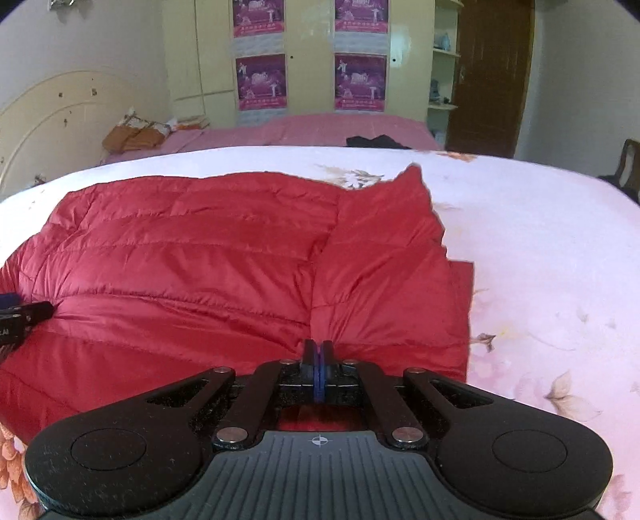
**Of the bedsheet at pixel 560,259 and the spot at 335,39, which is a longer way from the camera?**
The spot at 335,39 is further.

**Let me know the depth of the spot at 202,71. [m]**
Close to 1.785 m.

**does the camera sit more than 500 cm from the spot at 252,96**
no

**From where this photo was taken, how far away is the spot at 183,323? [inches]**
Approximately 5.9 in.

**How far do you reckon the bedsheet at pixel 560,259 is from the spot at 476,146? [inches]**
Best guess: 111.7 in.

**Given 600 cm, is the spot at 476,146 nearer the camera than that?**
yes

